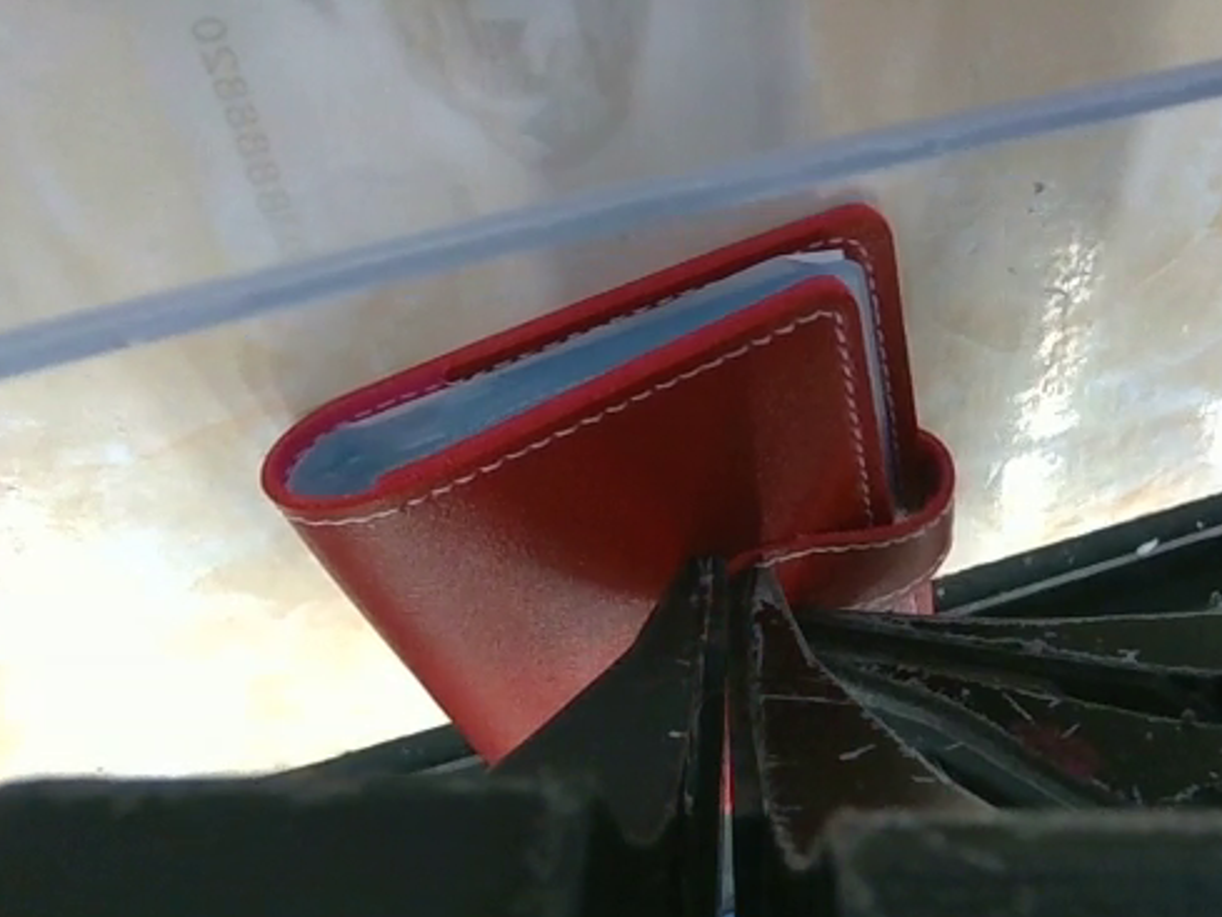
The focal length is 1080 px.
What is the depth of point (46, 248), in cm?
10.7
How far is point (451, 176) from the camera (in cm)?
11.6
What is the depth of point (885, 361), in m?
0.145
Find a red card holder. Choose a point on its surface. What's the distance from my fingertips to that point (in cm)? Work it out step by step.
Where the fingertips would meet: at (722, 595), depth: about 14.9 cm
Red card holder: at (715, 453), depth: about 13.4 cm
Ahead = object depth - fingertip depth = 13.4 - 14.9 = -1.5 cm
Right of the fingertips: about -0.1 cm
Down from the fingertips: about -1.9 cm
Distance = sqrt(ahead^2 + right^2 + down^2) = sqrt((-1.5)^2 + (-0.1)^2 + (-1.9)^2) = 2.4 cm
